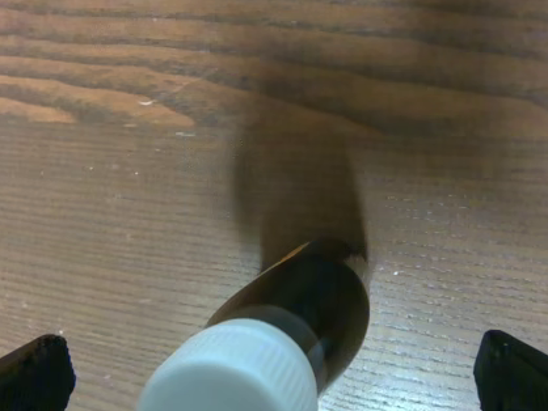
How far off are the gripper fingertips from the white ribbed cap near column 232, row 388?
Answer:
Distance is 14 mm.
